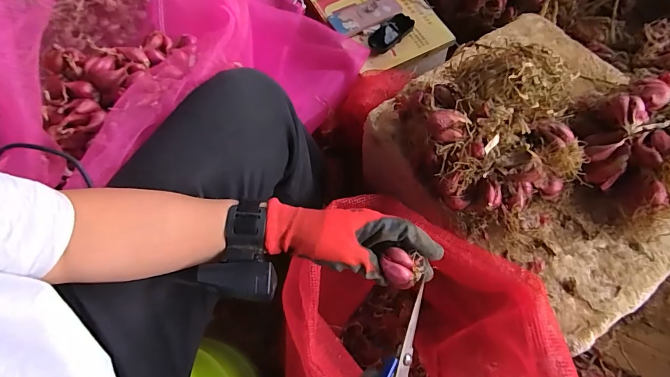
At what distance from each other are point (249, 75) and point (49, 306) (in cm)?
28.8

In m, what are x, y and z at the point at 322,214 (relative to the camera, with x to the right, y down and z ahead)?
(-0.013, 0.026, 0.375)

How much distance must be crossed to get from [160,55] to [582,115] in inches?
24.60

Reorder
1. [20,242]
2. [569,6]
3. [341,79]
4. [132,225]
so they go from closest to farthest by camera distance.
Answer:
1. [20,242]
2. [132,225]
3. [341,79]
4. [569,6]

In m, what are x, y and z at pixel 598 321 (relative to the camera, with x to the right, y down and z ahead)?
(0.332, 0.167, 0.460)

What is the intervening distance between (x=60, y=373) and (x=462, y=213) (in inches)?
17.82

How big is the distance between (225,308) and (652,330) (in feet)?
2.832

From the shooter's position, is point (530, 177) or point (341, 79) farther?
point (341, 79)

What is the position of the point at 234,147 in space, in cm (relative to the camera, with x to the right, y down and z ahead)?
(-10.6, -4.4, 39.8)

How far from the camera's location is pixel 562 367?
1.235ft

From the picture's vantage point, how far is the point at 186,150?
1.286 feet

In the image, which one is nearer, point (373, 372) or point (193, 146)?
point (373, 372)

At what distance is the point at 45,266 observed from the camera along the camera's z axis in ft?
1.000

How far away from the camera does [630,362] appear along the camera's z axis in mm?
709

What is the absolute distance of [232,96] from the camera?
412 millimetres

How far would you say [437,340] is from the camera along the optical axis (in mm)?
602

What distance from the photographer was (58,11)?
0.905m

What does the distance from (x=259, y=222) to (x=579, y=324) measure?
418mm

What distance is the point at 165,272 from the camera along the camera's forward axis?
0.366m

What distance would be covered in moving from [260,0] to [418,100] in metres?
0.488

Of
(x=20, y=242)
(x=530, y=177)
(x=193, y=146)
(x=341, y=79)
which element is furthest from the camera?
(x=341, y=79)

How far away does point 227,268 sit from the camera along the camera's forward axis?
14.12 inches

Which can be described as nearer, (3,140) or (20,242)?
(20,242)
